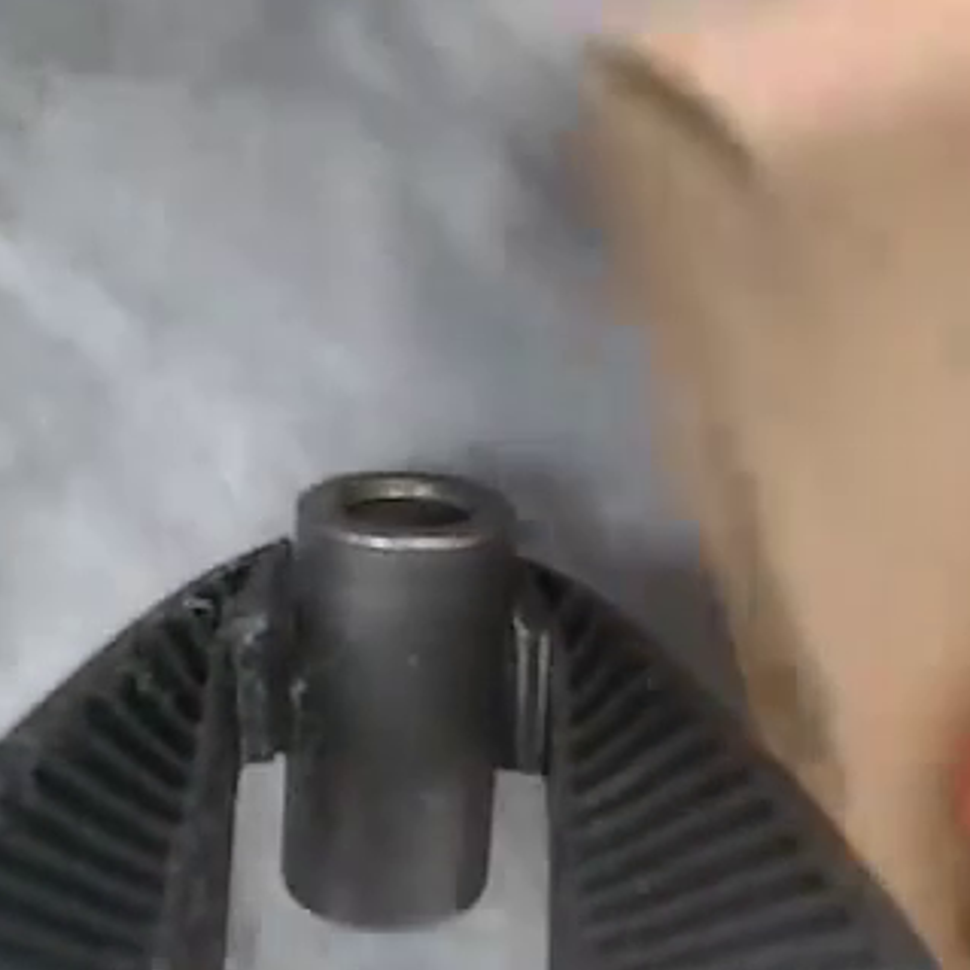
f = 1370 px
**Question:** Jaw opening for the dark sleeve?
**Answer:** ~18 mm.

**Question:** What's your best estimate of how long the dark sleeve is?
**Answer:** ~40 mm.

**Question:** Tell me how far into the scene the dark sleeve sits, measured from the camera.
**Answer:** ~116 mm.

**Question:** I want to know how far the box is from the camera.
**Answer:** ~143 mm.

